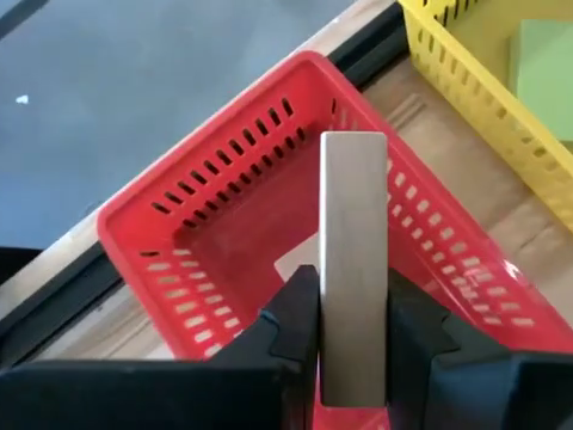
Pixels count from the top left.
Let me know the depth of the wood block near (353, 151). Measure in centimetres. Answer: about 8.6 cm
Guess the length of the wood block near (353, 151). Measure in centimetres. Answer: about 5.9 cm
I'm curious how wide the wood block near (353, 151) is. Measure in centimetres. Answer: about 1.5 cm
